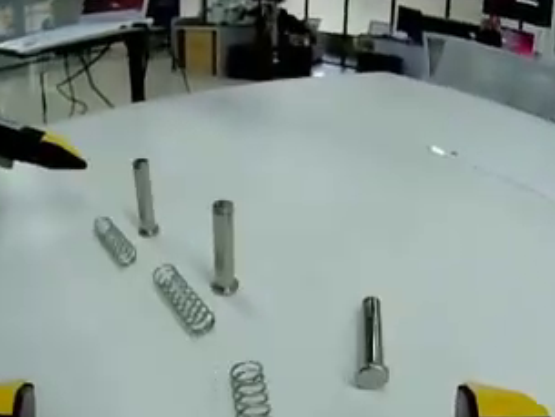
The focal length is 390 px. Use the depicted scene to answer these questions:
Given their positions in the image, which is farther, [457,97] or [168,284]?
[457,97]

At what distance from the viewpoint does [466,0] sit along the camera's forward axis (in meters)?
4.040

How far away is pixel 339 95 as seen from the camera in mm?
780

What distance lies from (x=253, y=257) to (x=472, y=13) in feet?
17.116

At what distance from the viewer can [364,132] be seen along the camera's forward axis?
55.5 cm

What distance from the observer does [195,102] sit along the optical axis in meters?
0.680

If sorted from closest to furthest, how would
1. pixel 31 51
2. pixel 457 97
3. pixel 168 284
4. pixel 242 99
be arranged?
1. pixel 168 284
2. pixel 31 51
3. pixel 242 99
4. pixel 457 97

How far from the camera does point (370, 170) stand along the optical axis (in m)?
0.423

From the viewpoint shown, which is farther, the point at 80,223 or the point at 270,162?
the point at 270,162

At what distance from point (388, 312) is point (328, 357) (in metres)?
0.054

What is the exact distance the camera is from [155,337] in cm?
19.3

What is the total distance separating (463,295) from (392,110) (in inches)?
21.22

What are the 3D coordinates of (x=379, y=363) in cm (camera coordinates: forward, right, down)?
(17.1, 5.1, 7.3)

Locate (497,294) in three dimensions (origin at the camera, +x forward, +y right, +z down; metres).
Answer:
(0.236, 0.157, 0.057)

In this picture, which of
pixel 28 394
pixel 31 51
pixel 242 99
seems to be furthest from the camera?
pixel 242 99

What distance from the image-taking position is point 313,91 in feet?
2.586

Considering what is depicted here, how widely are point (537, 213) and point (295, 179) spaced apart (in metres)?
0.272

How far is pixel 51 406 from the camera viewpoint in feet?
0.469

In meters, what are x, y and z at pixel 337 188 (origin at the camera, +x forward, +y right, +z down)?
(0.372, 0.059, -0.020)

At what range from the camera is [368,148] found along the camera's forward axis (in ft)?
1.606

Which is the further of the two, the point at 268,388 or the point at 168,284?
the point at 168,284

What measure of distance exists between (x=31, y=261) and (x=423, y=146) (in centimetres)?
49.5

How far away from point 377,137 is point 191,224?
1.109 ft
